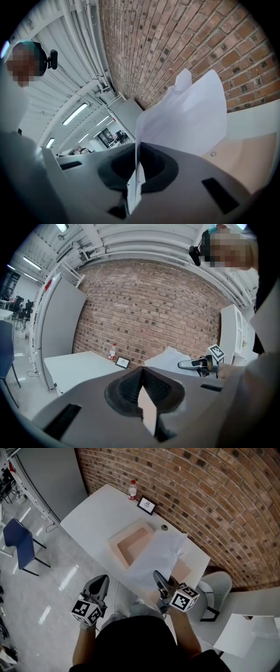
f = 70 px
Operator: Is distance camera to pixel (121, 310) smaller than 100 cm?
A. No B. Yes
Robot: B. Yes
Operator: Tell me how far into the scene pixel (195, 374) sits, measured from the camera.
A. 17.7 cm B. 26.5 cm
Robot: A. 17.7 cm
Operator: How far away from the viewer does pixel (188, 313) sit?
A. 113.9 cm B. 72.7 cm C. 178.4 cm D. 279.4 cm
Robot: B. 72.7 cm
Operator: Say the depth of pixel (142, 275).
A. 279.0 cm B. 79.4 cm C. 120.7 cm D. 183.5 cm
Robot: B. 79.4 cm
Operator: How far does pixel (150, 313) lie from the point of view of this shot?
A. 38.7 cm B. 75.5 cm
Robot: B. 75.5 cm
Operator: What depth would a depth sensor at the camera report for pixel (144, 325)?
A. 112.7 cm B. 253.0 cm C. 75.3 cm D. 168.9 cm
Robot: C. 75.3 cm
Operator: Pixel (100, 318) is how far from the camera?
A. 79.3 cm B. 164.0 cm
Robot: A. 79.3 cm
